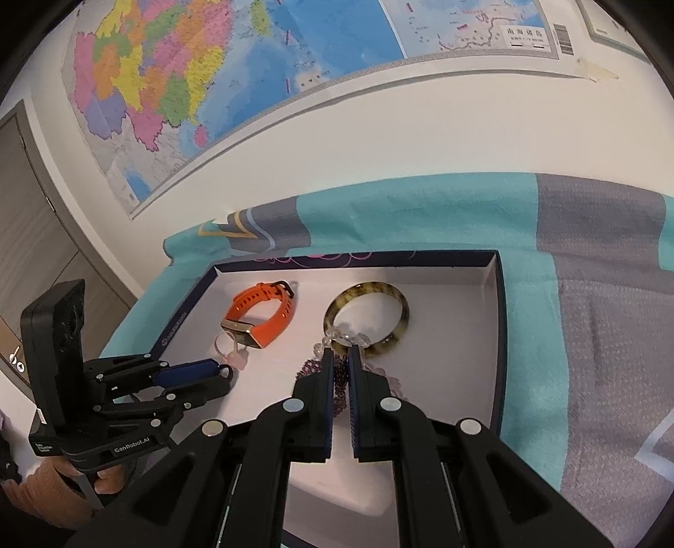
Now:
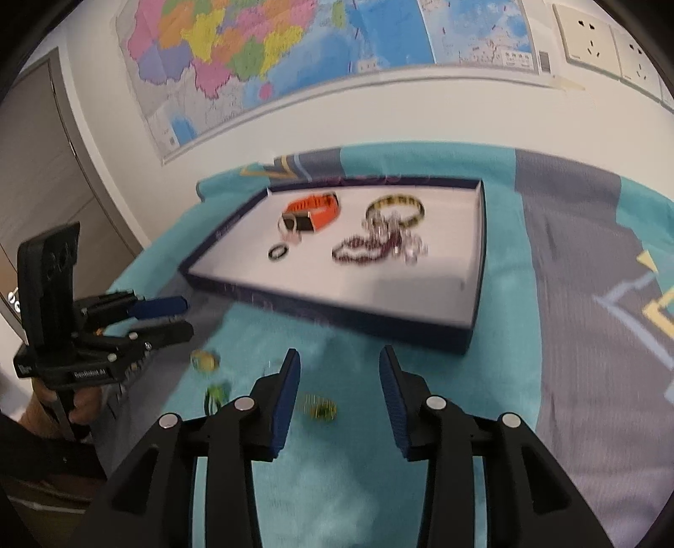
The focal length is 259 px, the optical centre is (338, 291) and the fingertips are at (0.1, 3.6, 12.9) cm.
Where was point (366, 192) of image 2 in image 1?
[327, 277]
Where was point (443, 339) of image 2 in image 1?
out of view
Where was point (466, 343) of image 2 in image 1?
out of view
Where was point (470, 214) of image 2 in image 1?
[480, 310]
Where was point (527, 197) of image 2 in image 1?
[560, 260]
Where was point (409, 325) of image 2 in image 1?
out of view
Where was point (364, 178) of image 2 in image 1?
[321, 254]
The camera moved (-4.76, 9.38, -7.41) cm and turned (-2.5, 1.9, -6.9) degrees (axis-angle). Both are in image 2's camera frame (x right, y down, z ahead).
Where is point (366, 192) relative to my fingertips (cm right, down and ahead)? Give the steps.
Match in image 1: (327, 277)
Lens distortion: too large to triangulate
Depth by eye ≈ 29.0 cm
Right of the camera ≈ 3.4 cm
Down from the camera ≈ -11.8 cm
Offset = (right, down, depth) − fingertips = (3.4, -11.8, 29.0) − (0.1, 3.6, 12.9) = (3.3, -15.4, 16.1) cm
Is that point where the fingertips would close? no
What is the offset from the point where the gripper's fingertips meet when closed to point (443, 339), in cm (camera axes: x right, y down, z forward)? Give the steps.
Match in image 1: out of view, so can't triangulate
Depth by eye ≈ 13.3 cm
Right of the camera ≈ 5.8 cm
Down from the camera ≈ 2.7 cm
Offset = (right, down, depth) − fingertips = (5.8, 2.7, 13.3) − (0.1, 3.6, 12.9) = (5.7, -0.9, 0.4) cm
Is that point where the fingertips would close? no
